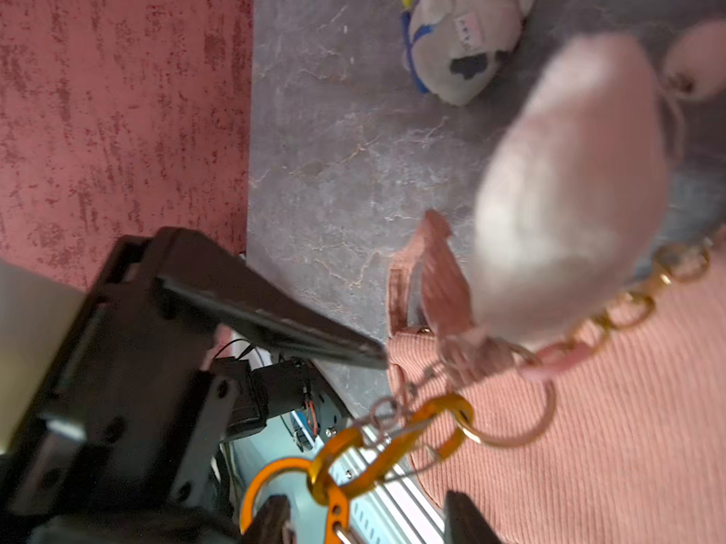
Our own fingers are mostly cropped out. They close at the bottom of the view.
<question>How far away along the pointing direction is the bag at (703, 484) from the gripper fingertips? Measure in centimetres.</question>
<answer>4.9 cm</answer>
<question>left or right to line up w/ the bag at (703, 484)?</question>
<answer>Right</answer>
